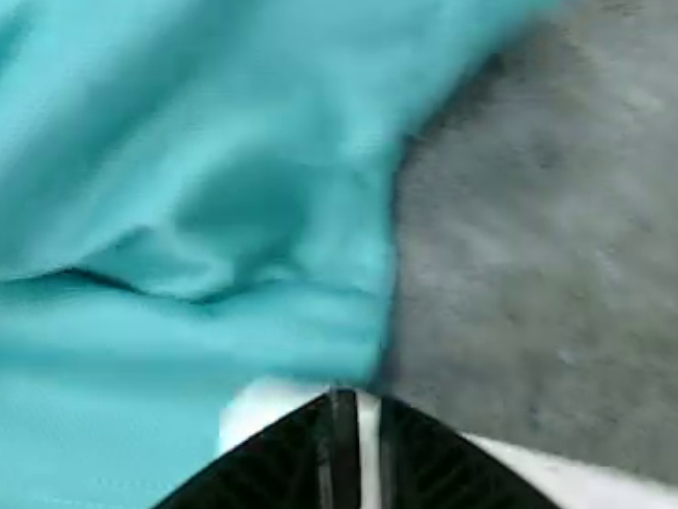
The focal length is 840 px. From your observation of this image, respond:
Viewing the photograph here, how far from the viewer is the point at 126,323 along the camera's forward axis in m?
0.18

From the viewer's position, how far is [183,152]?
6.66 inches

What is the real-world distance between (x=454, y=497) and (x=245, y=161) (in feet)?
0.29

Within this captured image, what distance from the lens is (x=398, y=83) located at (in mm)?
170

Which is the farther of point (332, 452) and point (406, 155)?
point (406, 155)

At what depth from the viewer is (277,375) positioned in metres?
0.18

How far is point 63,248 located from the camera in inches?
6.82

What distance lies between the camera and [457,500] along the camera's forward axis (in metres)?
0.10

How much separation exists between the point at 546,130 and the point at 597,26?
0.03m

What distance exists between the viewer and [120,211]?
0.17m

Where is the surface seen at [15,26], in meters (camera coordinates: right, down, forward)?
(-0.063, -0.045, 0.171)

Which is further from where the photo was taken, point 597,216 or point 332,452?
point 597,216

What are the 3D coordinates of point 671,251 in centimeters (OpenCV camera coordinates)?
(7.8, -0.1, 19.4)

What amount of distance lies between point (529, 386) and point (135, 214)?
0.319 ft

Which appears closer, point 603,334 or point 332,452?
point 332,452

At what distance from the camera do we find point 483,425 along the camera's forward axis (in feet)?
0.64

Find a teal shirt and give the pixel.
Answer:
(115,89)

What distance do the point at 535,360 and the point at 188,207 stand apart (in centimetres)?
8.7
